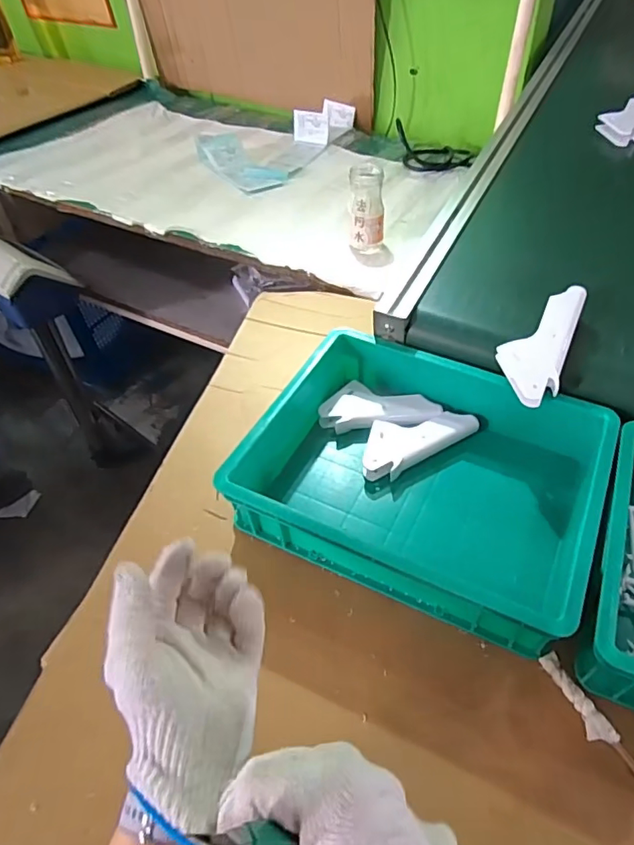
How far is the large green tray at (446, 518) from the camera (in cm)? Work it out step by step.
Edges: (214, 474), (587, 589)
Real size ≈ 41.2 cm
Size in the image = √((587 − 214)² + (589 − 474)²) = 390 px
Focal length ≈ 530 px
Depth = focal length × real size / size in the image = 530 × 41.2 / 390 = 56.0 cm
